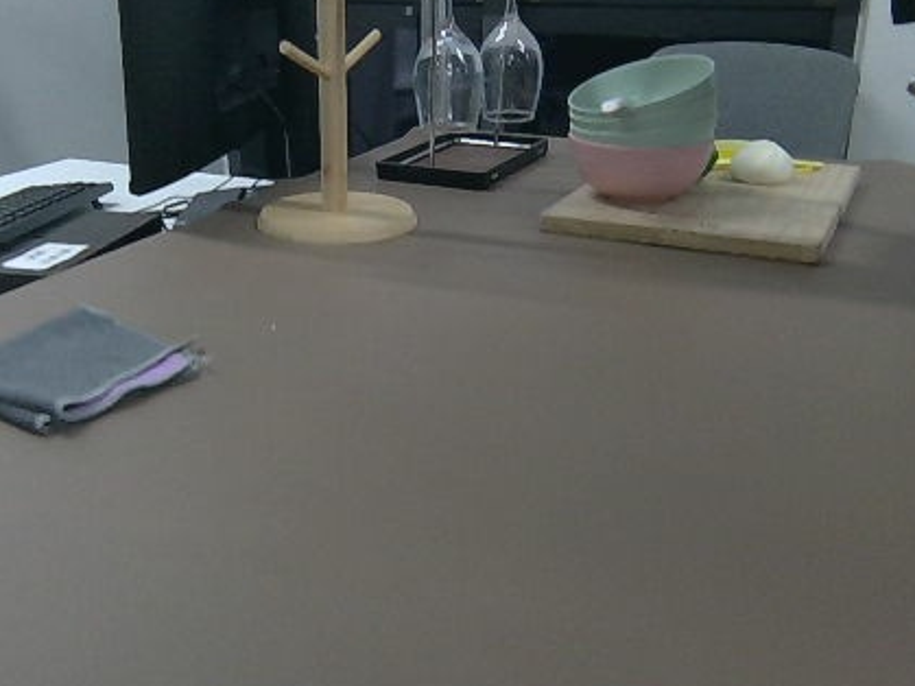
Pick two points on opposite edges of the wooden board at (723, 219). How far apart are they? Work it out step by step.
True span ~ 29.5 cm
Edge pixels: (544, 230), (841, 212)
Span in pixels = sqrt((841 - 544)**2 + (230 - 212)**2) = 298 px
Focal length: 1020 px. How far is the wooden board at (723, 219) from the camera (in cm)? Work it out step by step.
Depth = focal length * true span / span in pixels = 1020 * 29.5 / 298 = 101.0 cm
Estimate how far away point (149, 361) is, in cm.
70.7
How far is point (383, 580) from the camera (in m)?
0.479
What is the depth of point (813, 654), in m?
0.421
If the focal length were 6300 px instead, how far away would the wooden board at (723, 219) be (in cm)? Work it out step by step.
Depth = focal length * true span / span in pixels = 6300 * 29.5 / 298 = 623.7 cm
